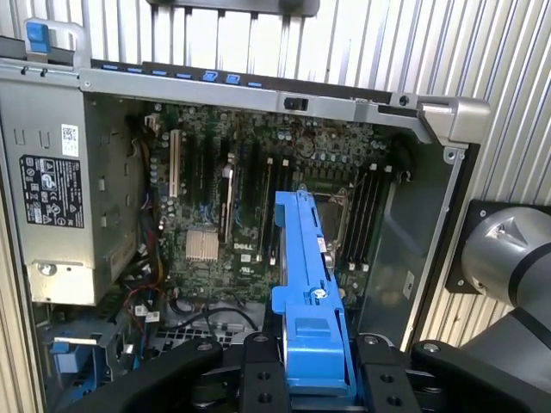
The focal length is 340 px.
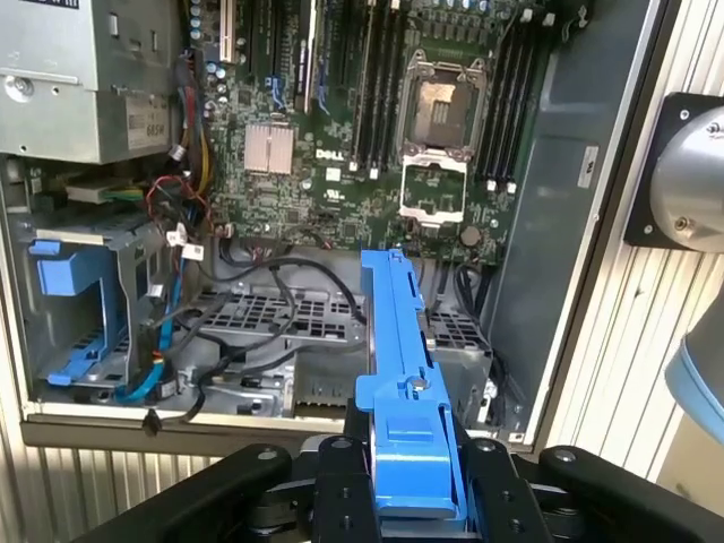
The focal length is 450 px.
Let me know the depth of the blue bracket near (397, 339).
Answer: About 16.1 cm.
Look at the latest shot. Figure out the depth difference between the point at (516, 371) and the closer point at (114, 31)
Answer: About 14.3 cm.
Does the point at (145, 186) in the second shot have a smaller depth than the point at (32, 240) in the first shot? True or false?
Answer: False.
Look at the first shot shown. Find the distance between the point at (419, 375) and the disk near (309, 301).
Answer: About 4.7 cm.
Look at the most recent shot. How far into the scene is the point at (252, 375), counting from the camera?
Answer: About 41.2 cm.
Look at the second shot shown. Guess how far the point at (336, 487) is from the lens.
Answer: About 9.3 cm.
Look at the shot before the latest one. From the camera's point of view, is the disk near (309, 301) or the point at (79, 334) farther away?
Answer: The point at (79, 334).
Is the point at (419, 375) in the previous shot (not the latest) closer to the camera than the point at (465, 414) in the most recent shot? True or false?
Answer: True.
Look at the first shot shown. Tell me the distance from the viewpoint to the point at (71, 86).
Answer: About 27.0 cm.
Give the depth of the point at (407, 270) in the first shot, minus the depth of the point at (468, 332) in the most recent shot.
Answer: -6.6 cm.
